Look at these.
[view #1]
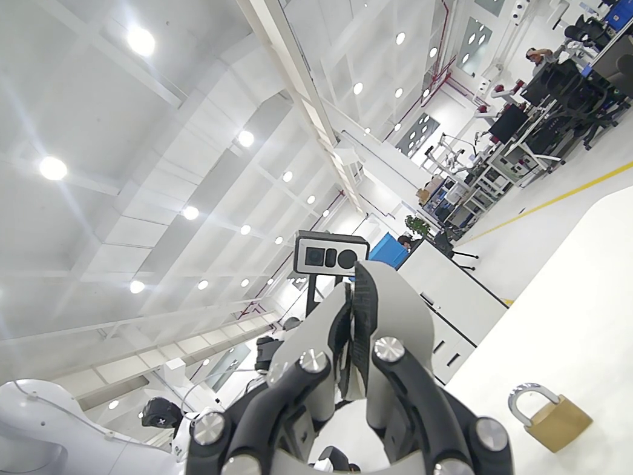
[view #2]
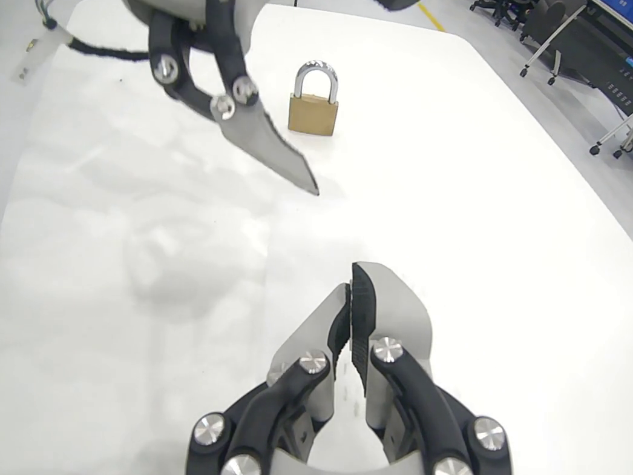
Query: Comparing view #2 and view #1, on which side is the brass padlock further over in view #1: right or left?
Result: Right
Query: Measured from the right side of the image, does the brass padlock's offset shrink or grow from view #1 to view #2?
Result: Grow
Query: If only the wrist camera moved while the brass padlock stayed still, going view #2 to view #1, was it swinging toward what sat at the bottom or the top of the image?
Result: The top
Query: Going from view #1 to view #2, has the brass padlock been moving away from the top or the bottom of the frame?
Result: The bottom
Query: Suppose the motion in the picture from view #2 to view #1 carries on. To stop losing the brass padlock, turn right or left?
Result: Right
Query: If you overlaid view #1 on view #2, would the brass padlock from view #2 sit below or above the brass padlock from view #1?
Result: Above
